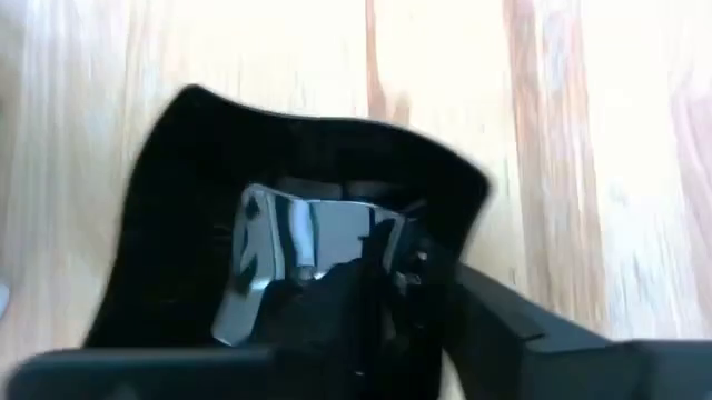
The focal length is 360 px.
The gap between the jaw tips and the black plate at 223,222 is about 2.3 inches.
